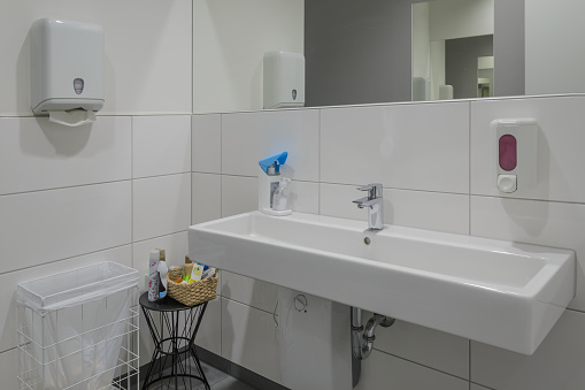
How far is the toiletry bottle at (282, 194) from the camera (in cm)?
169.9
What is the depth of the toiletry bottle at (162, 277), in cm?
180.2
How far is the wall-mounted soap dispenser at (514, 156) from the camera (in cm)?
117.6
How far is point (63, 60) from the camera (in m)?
1.542
